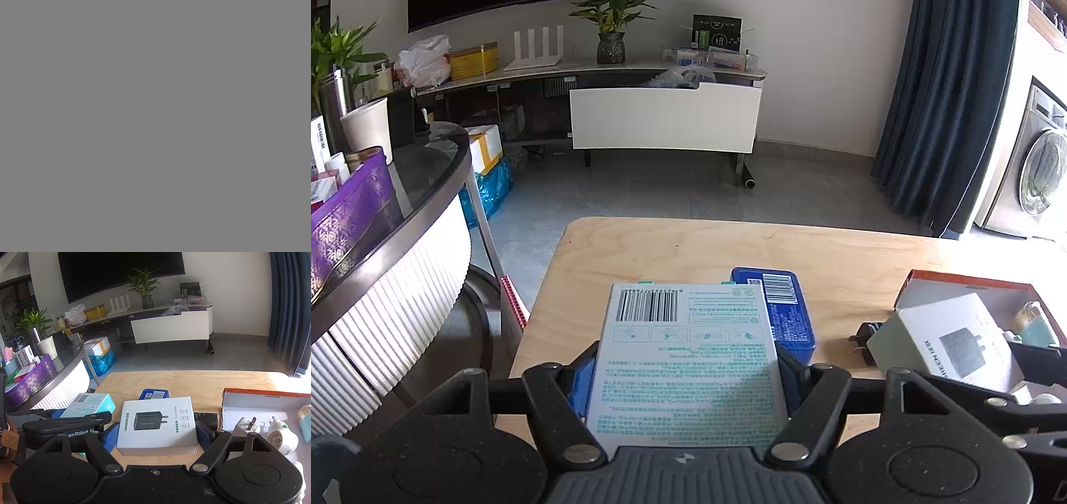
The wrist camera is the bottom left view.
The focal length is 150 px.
1. How far is the open orange-rimmed cardboard box at (266, 392) beyond the white power-adapter box at (157, 424) as seen from the camera? Use centimeters.
about 11.4 cm
2. Distance of the black charger plug at (205, 417) from the lens? Use centimeters.
about 24.2 cm
3. How far does the camera sit from the surface at (175, 338)? Use centimeters.
about 111.5 cm
4. Guess how far the surface at (173, 438) is from the lens. Use centimeters.
about 10.4 cm
5. I want to know how far the surface at (232, 287) is from the camera. Use centimeters.
about 108.6 cm
6. Find the distance between the surface at (105, 370) and the camera. Use centimeters.
about 125.5 cm
7. how far apart the open orange-rimmed cardboard box at (266, 392) and the surface at (173, 438)
Use centimeters.
about 23.6 cm
